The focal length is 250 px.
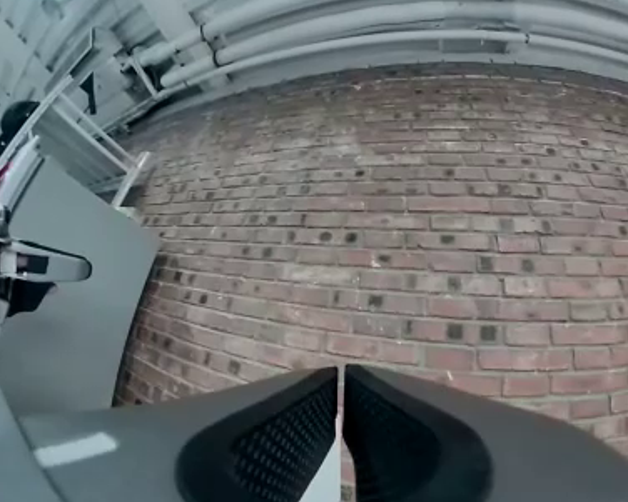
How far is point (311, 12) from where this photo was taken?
0.93 meters

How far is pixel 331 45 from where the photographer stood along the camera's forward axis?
0.95m

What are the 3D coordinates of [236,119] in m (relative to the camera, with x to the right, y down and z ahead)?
(-0.418, -0.683, 1.217)

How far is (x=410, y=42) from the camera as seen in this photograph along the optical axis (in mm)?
977

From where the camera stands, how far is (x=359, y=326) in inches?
23.88

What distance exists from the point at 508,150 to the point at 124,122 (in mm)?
2502

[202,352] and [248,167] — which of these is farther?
[248,167]

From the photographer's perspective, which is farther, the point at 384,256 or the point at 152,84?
the point at 152,84

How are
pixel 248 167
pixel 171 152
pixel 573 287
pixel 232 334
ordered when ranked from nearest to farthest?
pixel 573 287 < pixel 232 334 < pixel 248 167 < pixel 171 152

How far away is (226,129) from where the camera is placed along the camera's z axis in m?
1.20

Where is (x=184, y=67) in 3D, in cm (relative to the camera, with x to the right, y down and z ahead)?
(-79.1, -106.2, 121.9)

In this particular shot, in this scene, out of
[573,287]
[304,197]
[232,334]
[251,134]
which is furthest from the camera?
[251,134]

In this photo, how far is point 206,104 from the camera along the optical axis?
145.4 centimetres

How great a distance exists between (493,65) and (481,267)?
102.6cm

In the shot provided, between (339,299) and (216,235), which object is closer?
(339,299)

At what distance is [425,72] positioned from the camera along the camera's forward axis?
92.6 cm

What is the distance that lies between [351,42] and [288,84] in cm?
42.2

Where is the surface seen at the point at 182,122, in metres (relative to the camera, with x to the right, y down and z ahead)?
(-0.860, -0.812, 1.447)

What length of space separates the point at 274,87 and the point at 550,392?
1.67 metres

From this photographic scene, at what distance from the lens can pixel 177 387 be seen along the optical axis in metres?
0.70

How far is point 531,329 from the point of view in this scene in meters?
0.45

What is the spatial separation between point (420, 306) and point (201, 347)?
64.5 centimetres

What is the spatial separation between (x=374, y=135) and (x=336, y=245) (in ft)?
1.48
